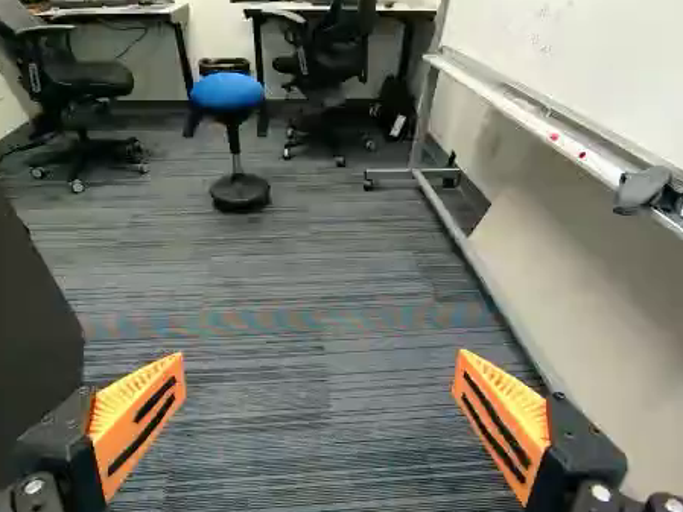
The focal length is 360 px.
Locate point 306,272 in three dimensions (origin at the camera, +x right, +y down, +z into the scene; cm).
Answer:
(-15.4, 7.3, 153.4)

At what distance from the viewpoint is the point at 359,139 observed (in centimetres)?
277.5

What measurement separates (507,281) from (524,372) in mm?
351

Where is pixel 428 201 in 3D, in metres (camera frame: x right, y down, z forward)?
(0.470, -0.298, 2.075)

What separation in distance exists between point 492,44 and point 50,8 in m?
2.694

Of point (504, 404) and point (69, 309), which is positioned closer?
point (504, 404)

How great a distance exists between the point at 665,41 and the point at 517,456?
0.962 metres

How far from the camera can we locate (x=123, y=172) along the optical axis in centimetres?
215.4

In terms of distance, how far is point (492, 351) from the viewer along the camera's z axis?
4.193 ft

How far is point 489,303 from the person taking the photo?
147.0 cm

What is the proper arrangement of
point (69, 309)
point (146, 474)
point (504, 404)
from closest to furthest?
point (504, 404) < point (146, 474) < point (69, 309)

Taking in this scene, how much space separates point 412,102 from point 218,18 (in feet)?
5.104

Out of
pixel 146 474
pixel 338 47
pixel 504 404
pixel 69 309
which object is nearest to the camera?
pixel 504 404

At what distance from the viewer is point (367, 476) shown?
0.918m

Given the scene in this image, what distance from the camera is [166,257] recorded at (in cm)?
154.9

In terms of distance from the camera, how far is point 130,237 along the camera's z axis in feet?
5.399

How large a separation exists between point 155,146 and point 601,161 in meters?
2.539

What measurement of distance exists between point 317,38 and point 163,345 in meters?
1.788

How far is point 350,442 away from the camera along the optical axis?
0.981 m

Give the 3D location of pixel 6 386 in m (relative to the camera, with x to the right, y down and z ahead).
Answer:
(-0.665, 0.259, 0.640)

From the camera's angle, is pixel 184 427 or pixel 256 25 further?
pixel 256 25

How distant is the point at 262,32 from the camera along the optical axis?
2783 mm

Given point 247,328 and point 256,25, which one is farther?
point 256,25
